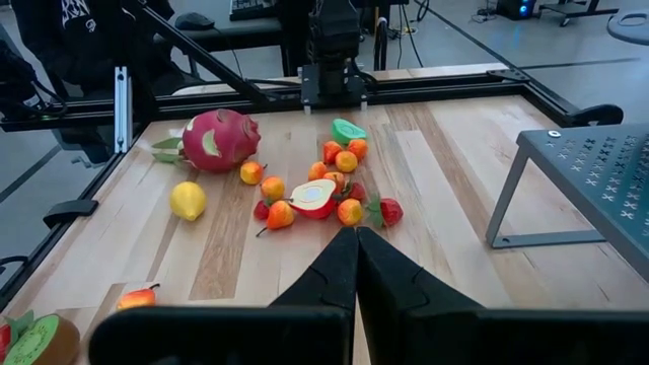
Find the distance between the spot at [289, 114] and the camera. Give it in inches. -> 24.9 inches
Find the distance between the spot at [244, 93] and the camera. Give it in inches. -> 24.4 inches
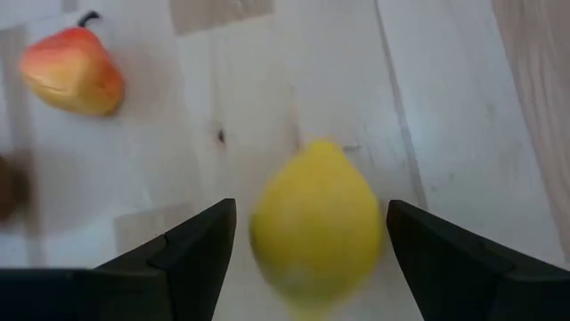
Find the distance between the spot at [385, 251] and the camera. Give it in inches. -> 4.5 inches
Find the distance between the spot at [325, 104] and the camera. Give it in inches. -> 4.8 inches
